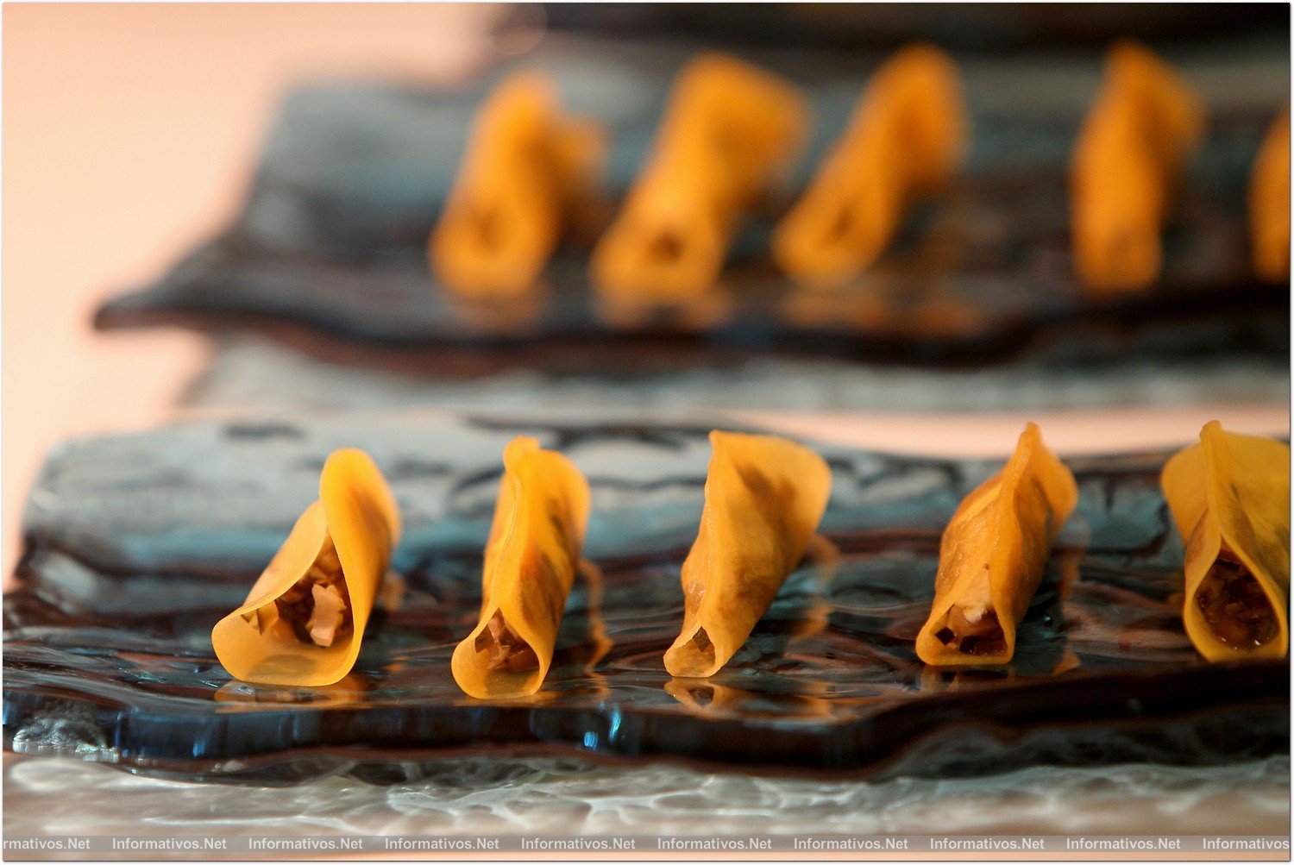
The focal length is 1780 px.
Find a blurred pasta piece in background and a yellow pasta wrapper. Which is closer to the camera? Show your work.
Blurred pasta piece in background: at (698, 181), depth ≈ 43.7 cm
Yellow pasta wrapper: at (524, 573), depth ≈ 29.6 cm
Depths: 29.6 < 43.7
Answer: yellow pasta wrapper
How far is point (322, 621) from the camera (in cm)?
29.8
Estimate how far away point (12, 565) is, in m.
0.32
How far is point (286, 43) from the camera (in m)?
0.51
